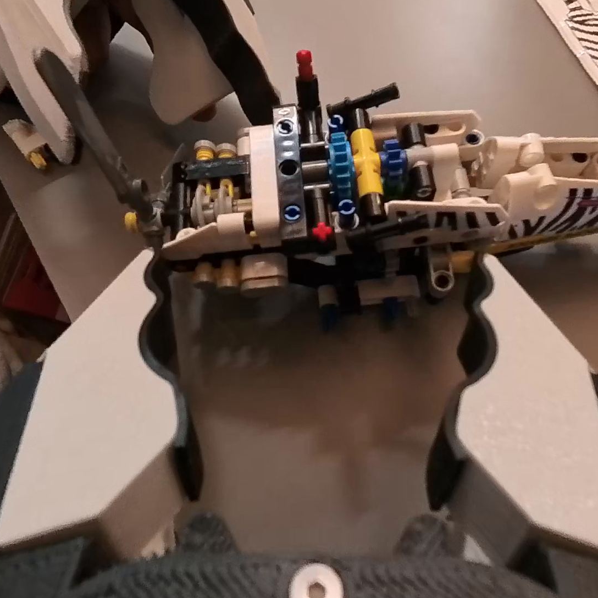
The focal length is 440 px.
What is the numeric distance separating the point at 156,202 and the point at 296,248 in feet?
0.156

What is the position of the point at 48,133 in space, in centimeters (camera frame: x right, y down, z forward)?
(-6.4, -4.3, 11.6)

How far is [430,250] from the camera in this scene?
0.461 ft

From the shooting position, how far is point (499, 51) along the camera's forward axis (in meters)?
0.233

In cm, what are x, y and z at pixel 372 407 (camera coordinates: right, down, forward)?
(2.8, 4.0, 16.6)

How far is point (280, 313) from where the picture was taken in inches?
7.12

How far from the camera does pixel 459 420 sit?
0.075 m

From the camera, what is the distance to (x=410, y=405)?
0.166 meters

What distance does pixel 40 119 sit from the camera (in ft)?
0.376

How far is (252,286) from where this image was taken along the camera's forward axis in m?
0.138

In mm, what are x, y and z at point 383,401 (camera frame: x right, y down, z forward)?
(33, 38, 167)

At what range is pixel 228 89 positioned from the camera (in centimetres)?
18.2

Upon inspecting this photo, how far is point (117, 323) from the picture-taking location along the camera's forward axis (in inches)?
3.89

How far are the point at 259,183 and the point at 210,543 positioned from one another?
3.89 inches
